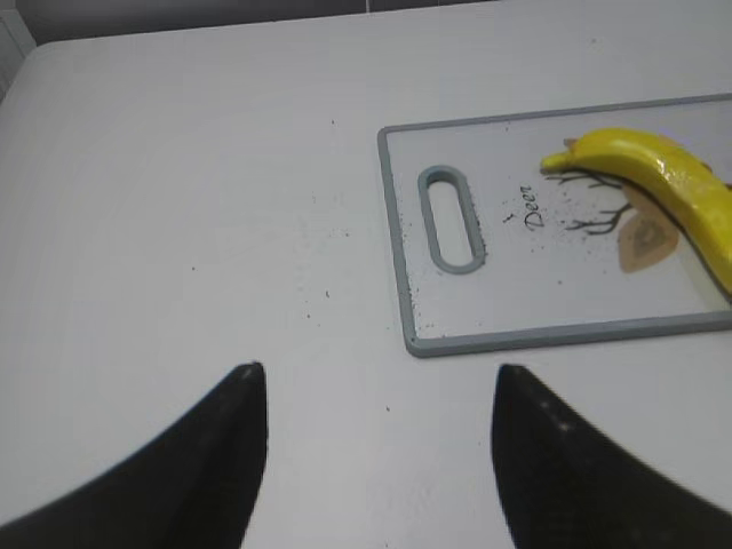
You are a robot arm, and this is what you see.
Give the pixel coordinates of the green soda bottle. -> This image doesn't seem to have a green soda bottle in it.
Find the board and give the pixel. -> (400, 229)
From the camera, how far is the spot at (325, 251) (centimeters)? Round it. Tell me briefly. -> Maybe 43 centimetres.
